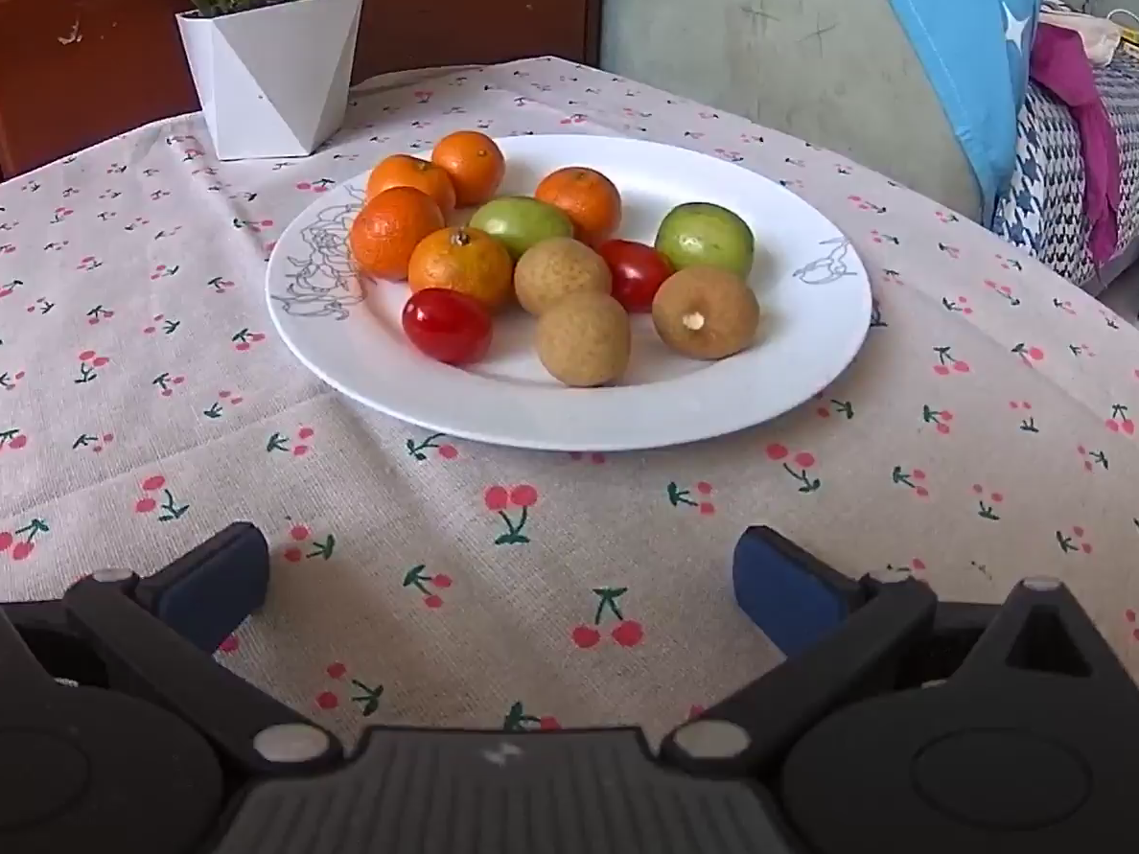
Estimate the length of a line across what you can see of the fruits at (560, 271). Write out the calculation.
Physical size: about 2.8 cm
Endpoints: (515, 287), (603, 258)
Size in pixels = sqrt((603 - 515)^2 + (287 - 258)^2) = 93 px
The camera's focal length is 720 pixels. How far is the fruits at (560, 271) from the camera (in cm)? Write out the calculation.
Distance from the camera = focal length * physical size / size in pixels = 720 * 2.8 / 93 = 21.7 cm
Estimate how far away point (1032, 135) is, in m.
0.355
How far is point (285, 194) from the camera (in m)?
0.318
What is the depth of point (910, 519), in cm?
16.3
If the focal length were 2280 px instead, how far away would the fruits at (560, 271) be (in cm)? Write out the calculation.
Distance from the camera = focal length * physical size / size in pixels = 2280 * 2.8 / 93 = 68.6 cm
